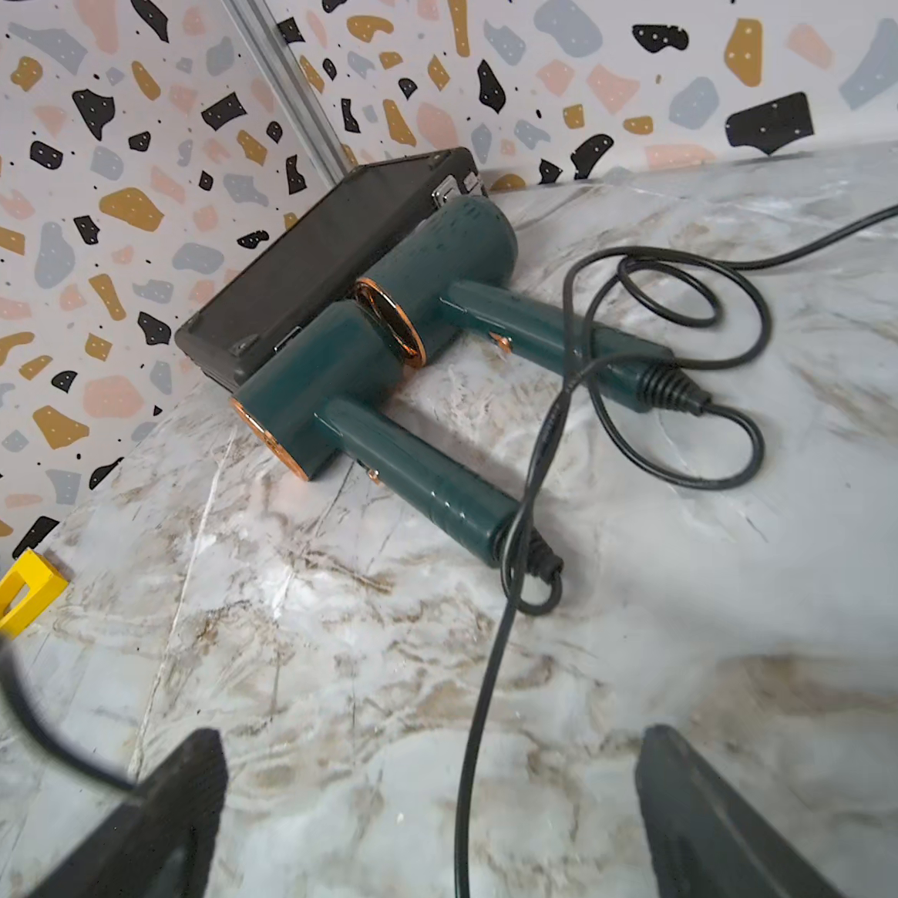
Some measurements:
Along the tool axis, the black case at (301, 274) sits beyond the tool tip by 42.7 centimeters.
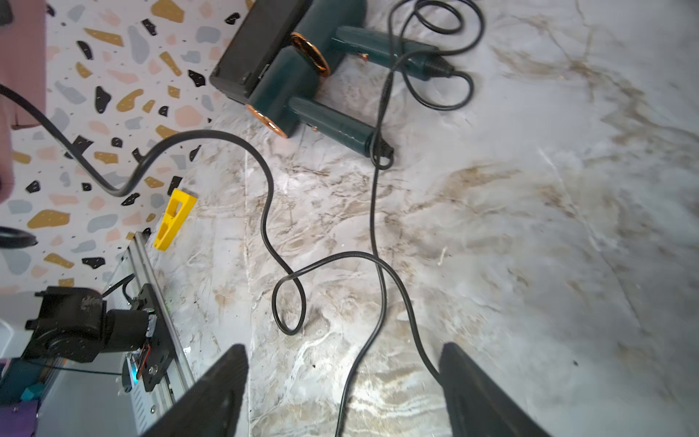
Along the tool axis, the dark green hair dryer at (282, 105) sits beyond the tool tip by 33.0 centimeters.
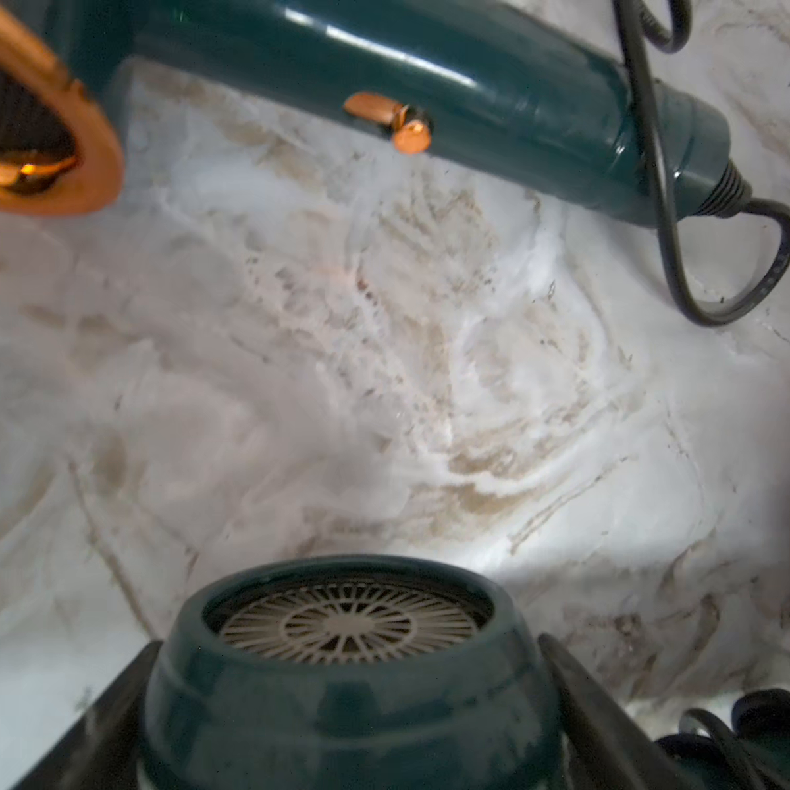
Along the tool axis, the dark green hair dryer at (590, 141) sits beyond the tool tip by 7.5 centimeters.
